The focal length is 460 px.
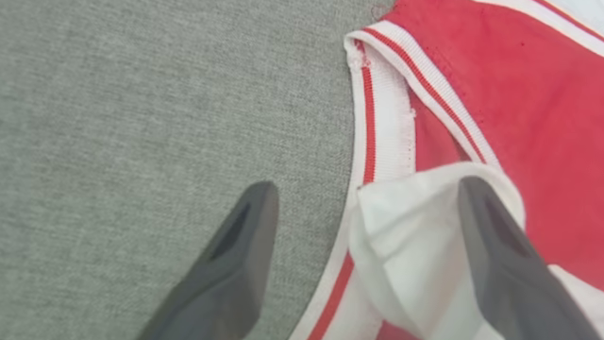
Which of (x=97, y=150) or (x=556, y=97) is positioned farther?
(x=556, y=97)

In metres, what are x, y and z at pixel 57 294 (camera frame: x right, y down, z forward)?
(-0.062, 0.032, 0.133)

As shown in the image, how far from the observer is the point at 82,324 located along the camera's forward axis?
0.130m

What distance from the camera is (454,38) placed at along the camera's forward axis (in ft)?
0.648

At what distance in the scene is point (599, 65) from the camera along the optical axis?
209 mm

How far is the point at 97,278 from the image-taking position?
136mm

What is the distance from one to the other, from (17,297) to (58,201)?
0.027 metres

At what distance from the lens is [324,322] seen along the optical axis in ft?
0.463

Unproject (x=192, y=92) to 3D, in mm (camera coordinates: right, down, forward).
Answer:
(-36, -27, 167)

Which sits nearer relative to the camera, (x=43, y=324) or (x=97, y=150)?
(x=43, y=324)

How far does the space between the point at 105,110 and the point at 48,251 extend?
46 millimetres

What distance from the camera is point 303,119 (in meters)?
0.171

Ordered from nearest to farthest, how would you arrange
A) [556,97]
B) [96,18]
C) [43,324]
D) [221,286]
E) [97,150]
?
[221,286] → [43,324] → [97,150] → [96,18] → [556,97]

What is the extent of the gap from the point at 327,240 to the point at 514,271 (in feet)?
0.275

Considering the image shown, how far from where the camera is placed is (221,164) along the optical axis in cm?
15.7

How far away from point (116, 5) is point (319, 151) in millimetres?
89

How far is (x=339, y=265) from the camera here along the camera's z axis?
14.9 centimetres

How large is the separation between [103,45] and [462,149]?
131 mm

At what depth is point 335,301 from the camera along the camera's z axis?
0.144 metres

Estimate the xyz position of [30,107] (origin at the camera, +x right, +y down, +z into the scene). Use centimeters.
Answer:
(-8.0, -1.9, 15.4)

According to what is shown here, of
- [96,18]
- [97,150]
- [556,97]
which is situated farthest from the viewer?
[556,97]

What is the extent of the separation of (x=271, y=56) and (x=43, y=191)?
86 millimetres

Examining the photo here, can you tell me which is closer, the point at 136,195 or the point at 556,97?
the point at 136,195
